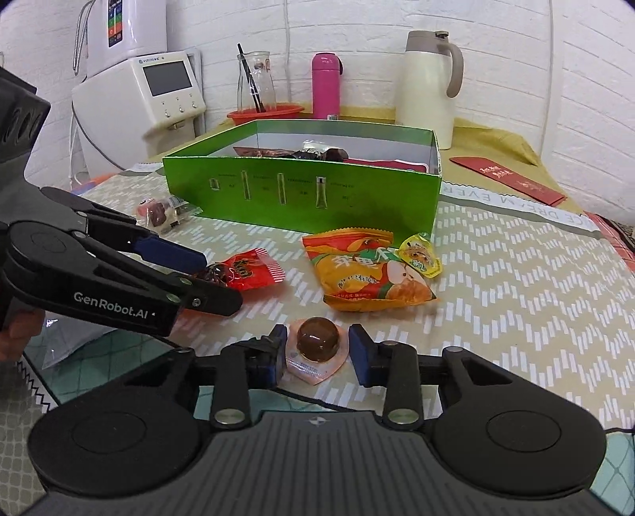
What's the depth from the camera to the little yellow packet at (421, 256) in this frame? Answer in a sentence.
In this image, the depth of the little yellow packet at (421, 256) is roughly 20.6 cm.
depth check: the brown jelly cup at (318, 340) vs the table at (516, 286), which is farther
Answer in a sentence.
Between the brown jelly cup at (318, 340) and the table at (516, 286), the object deeper in the scene is the table.
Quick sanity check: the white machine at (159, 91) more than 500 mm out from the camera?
Yes.
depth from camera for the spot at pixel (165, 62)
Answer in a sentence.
In camera coordinates, the spot at pixel (165, 62) has a depth of 60.5 cm.
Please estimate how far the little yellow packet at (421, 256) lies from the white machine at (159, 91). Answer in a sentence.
In the real scene, the little yellow packet at (421, 256) and the white machine at (159, 91) are separated by 76.7 cm, point to point.
